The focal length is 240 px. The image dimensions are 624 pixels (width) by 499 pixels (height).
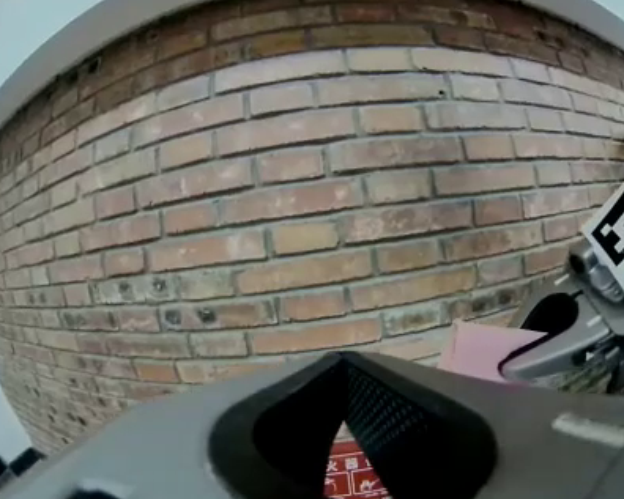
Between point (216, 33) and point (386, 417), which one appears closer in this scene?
point (386, 417)

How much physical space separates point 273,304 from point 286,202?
0.577ft

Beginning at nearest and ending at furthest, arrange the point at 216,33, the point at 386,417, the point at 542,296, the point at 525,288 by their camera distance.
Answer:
the point at 386,417 < the point at 542,296 < the point at 216,33 < the point at 525,288

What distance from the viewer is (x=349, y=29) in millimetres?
333

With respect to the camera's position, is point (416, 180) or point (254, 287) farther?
point (254, 287)

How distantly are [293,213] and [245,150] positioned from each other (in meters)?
0.136

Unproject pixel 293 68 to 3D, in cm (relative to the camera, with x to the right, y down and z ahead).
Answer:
(-3.7, -31.4, 35.1)

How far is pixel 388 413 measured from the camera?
0.239 ft

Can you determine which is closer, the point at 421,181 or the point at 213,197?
the point at 421,181

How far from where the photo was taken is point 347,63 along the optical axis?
0.344 m

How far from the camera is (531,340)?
0.512 feet

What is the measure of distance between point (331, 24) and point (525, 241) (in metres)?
0.561

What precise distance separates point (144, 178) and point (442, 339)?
2.097 ft

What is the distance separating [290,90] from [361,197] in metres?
0.221

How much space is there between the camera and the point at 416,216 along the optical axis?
37.2 centimetres

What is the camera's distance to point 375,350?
0.406m

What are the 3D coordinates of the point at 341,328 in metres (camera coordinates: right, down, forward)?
(0.050, 0.139, 0.404)

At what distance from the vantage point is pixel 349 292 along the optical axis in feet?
1.301

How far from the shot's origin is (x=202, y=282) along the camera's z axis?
409mm

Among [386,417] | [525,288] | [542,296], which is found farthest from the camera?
[525,288]

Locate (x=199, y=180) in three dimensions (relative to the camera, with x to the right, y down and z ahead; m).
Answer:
(-0.197, -0.119, 0.387)

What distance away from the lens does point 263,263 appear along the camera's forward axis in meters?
0.401

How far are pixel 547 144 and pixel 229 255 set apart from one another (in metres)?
0.672
